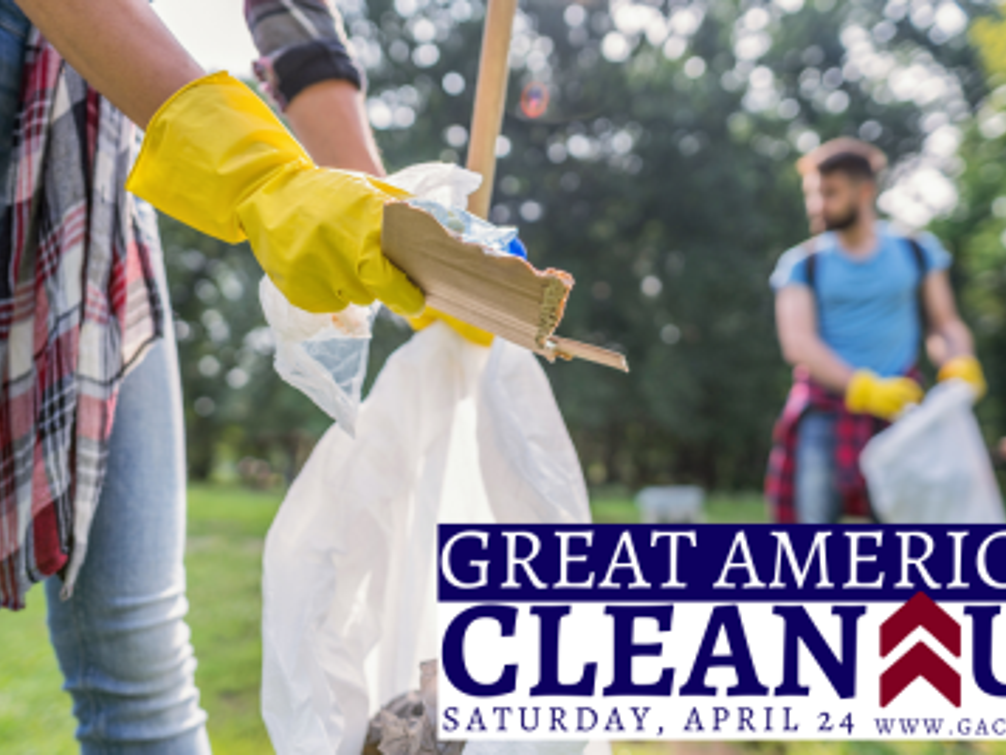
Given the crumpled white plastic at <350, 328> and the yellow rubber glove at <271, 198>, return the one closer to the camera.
yellow rubber glove
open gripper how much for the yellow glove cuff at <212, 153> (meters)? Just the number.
0.118
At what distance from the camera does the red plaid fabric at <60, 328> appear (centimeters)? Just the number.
99.3
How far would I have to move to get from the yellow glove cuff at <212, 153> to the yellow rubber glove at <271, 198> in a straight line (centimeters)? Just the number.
5.7
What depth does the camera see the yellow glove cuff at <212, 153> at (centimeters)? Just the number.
85.2
